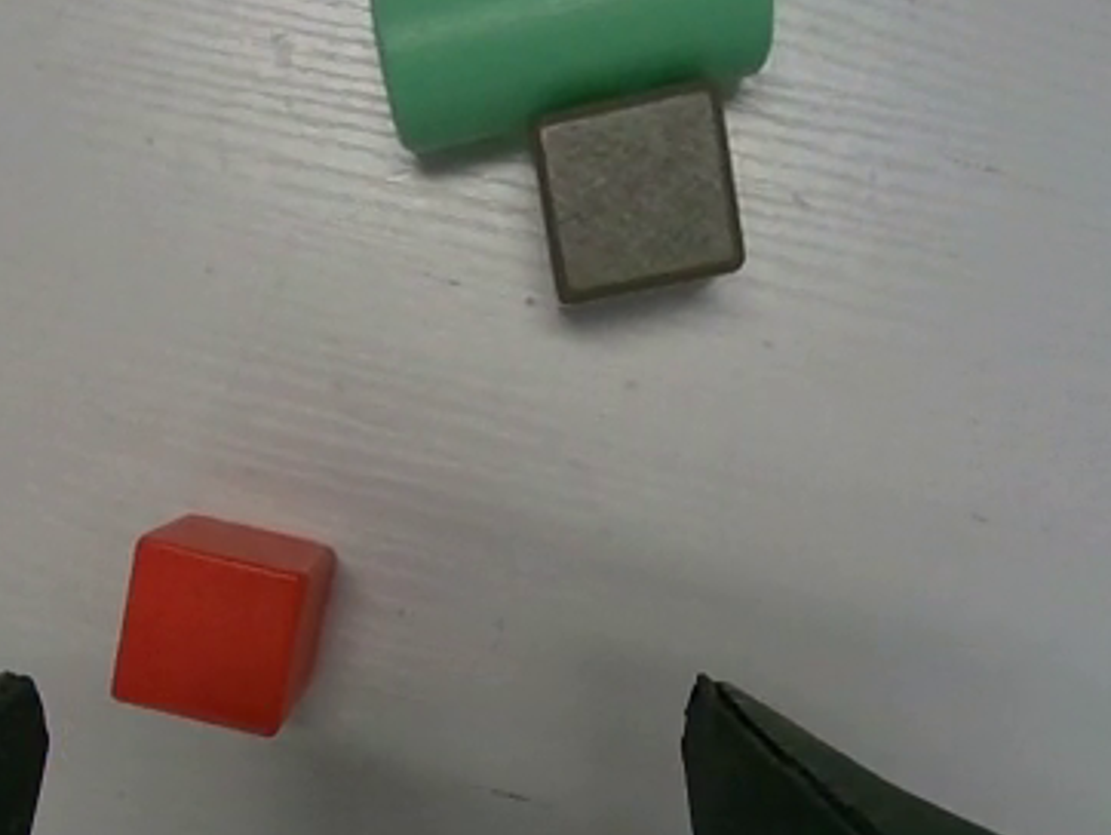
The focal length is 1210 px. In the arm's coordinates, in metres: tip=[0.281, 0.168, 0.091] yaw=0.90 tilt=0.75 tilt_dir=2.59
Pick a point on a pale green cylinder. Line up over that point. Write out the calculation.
Pale green cylinder: pixel (572, 10)
Spot straight below the gripper: (427, 600)
Offset right in the image: about 0.025 m
Offset up in the image: about 0.096 m
Image right, in the arm's axes = (cos(yaw), sin(yaw)) = (cos(0.90), sin(0.90)) = (0.622, 0.783)
Image up, in the arm's axes = (-sin(yaw), cos(yaw)) = (-0.783, 0.622)
Move = offset right * image right + offset up * image up = 0.025 * (0.622, 0.783) + 0.096 * (-0.783, 0.622) = (-0.060, 0.079) m
Target = tip + move = (0.281, 0.168) + (-0.060, 0.079) = (0.221, 0.247) m
Length of the move = sqrt((-0.060)^2 + 0.079^2) = 0.099 m
Lined up to begin with (within 0.02 m)? 0.099 >= 0.02, so no
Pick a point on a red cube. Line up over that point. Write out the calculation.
Red cube: pixel (222, 624)
Spot straight below the gripper: (427, 600)
Offset right in the image: about -0.031 m
Offset up in the image: about -0.001 m
Image right, in the arm's axes = (cos(yaw), sin(yaw)) = (cos(0.90), sin(0.90)) = (0.622, 0.783)
Image up, in the arm's axes = (-sin(yaw), cos(yaw)) = (-0.783, 0.622)
Move = offset right * image right + offset up * image up = -0.031 * (0.622, 0.783) + (-0.001) * (-0.783, 0.622) = (-0.018, -0.025) m
Target = tip + move = (0.281, 0.168) + (-0.018, -0.025) = (0.263, 0.143) m
Length of the move = sqrt((-0.018)^2 + (-0.025)^2) = 0.031 m
Lined up to begin with (within 0.02 m)? 0.031 >= 0.02, so no
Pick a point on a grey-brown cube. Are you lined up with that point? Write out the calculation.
Grey-brown cube: pixel (642, 188)
Spot straight below the gripper: (427, 600)
Offset right in the image: about 0.036 m
Offset up in the image: about 0.069 m
Image right, in the arm's axes = (cos(yaw), sin(yaw)) = (cos(0.90), sin(0.90)) = (0.622, 0.783)
Image up, in the arm's axes = (-sin(yaw), cos(yaw)) = (-0.783, 0.622)
Move = offset right * image right + offset up * image up = 0.036 * (0.622, 0.783) + 0.069 * (-0.783, 0.622) = (-0.032, 0.071) m
Target = tip + move = (0.281, 0.168) + (-0.032, 0.071) = (0.249, 0.239) m
Length of the move = sqrt((-0.032)^2 + 0.071^2) = 0.078 m
Lined up (within 0.02 m)? 0.078 >= 0.02, so no
